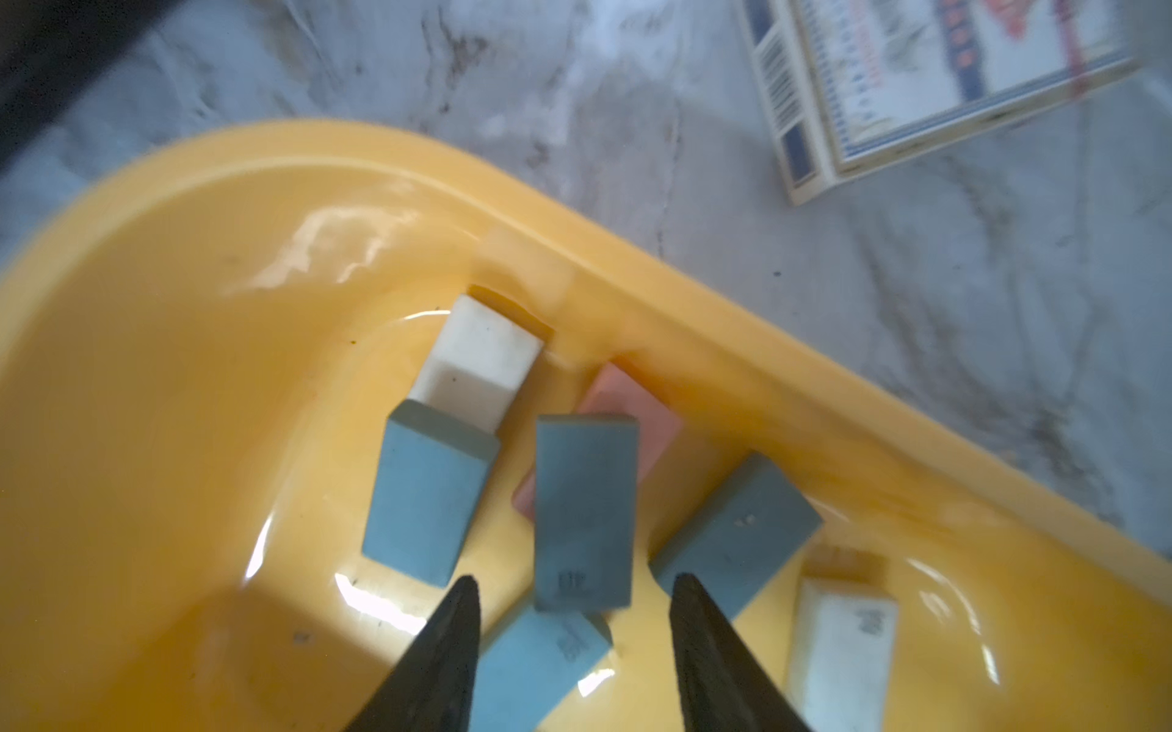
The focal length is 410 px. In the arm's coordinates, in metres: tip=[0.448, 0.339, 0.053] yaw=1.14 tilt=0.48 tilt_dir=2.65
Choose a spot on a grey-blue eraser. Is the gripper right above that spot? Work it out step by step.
Grey-blue eraser: at (583, 513)
Going straight down, the gripper lands at: (580, 590)
Gap right in the image ~ 0.000 m
Gap up in the image ~ 0.017 m
Image right, in the arm's axes = (cos(yaw), sin(yaw)) = (cos(1.14), sin(1.14)) = (0.418, 0.909)
Image up, in the arm's axes = (-sin(yaw), cos(yaw)) = (-0.909, 0.418)
Move = gap right * image right + gap up * image up = 0.000 * (0.418, 0.909) + 0.017 * (-0.909, 0.418) = (-0.015, 0.007) m
New position = tip + move = (0.448, 0.339) + (-0.015, 0.007) = (0.433, 0.346) m
Length of the move = sqrt((-0.015)**2 + 0.007**2) = 0.017 m
Lined up (within 0.02 m)? 0.017 < 0.02, so yes
